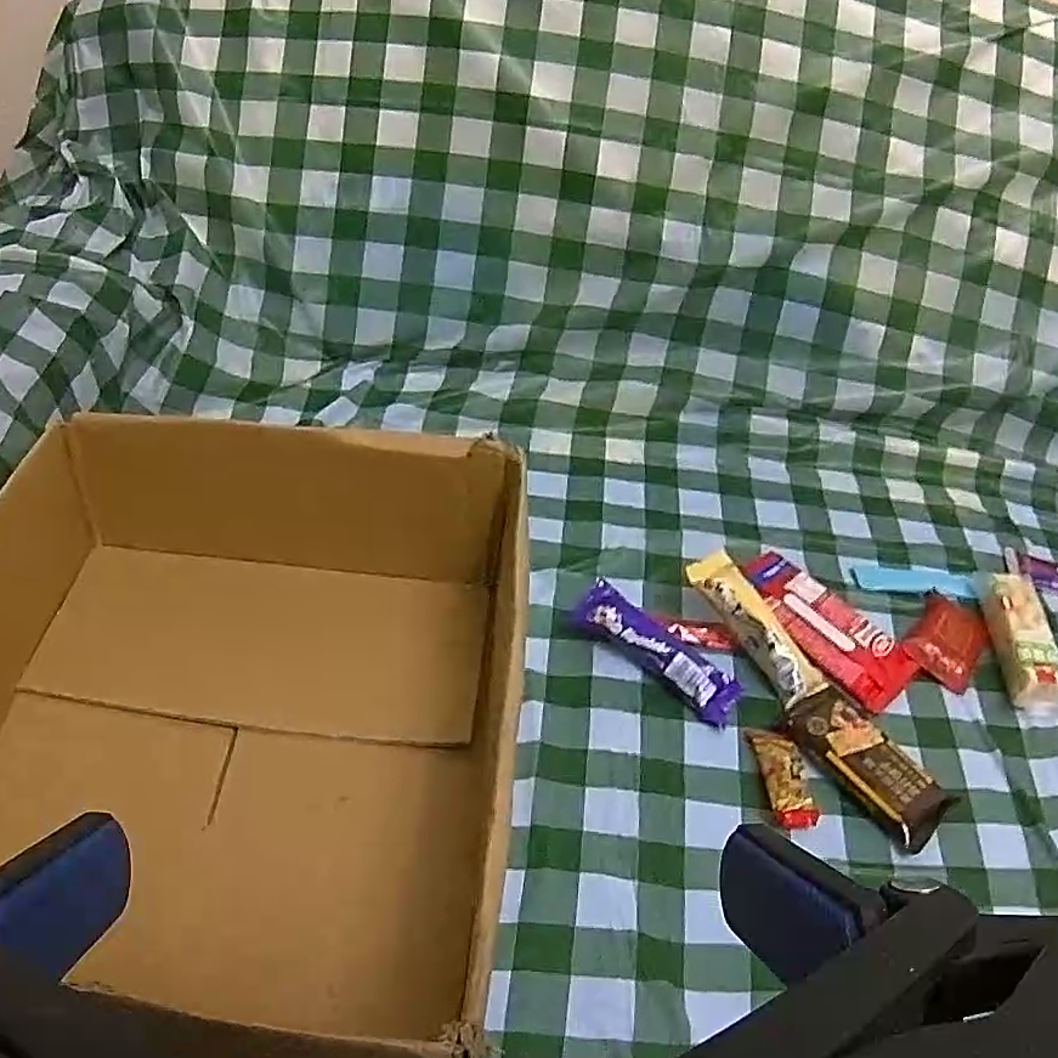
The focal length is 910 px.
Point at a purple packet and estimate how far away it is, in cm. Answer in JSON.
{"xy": [600, 612], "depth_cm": 55.7}
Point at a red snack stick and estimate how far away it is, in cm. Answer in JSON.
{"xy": [856, 650], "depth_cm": 54.8}
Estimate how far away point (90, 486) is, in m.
0.55
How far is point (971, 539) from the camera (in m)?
0.63
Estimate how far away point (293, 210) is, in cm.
71.2
